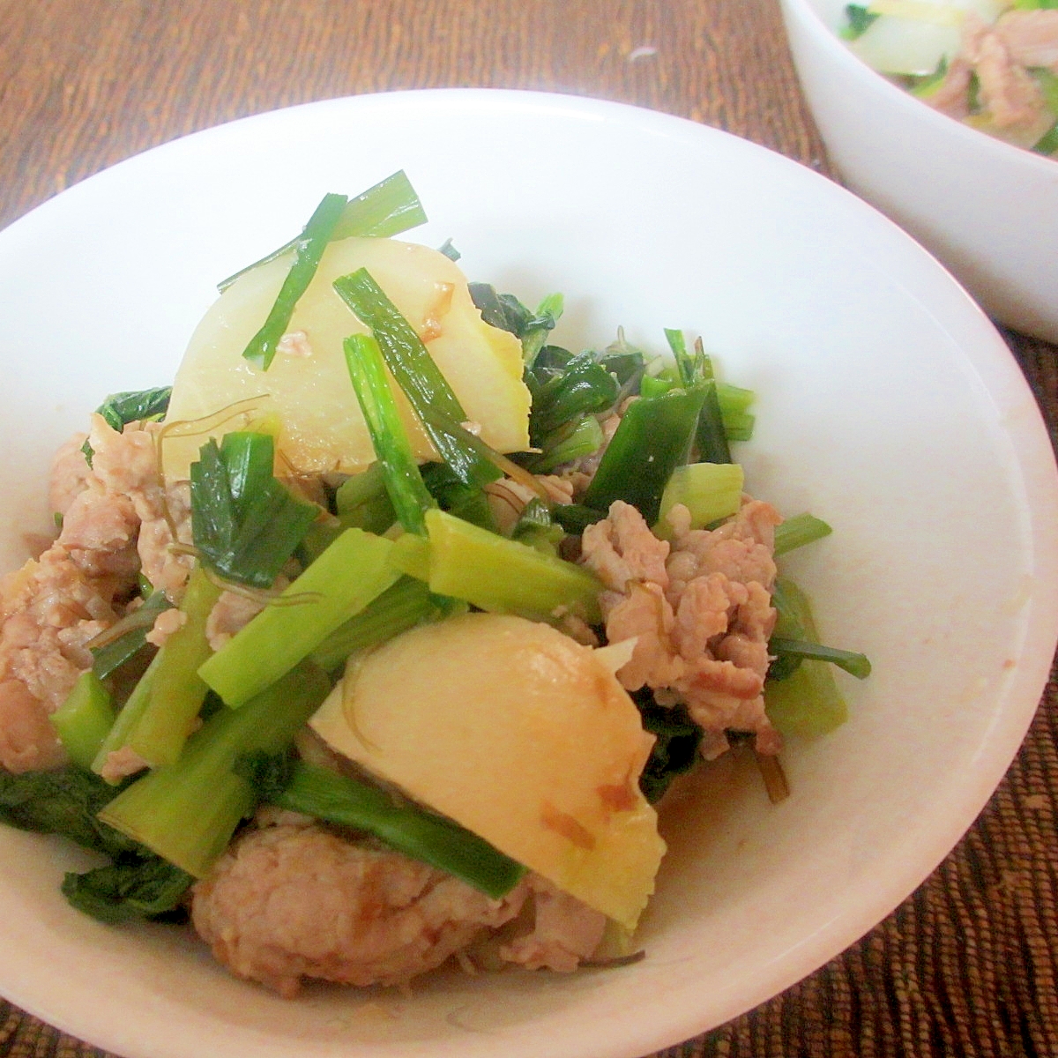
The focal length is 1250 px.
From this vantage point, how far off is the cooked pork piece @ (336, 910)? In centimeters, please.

14.7 cm

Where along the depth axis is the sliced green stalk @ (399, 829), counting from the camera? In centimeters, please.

15.0 cm

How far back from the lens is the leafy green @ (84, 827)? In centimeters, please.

16.5 cm

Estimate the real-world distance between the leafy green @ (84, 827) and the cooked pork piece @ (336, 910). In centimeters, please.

4.0 cm

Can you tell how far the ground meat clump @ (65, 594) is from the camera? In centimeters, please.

17.7 cm

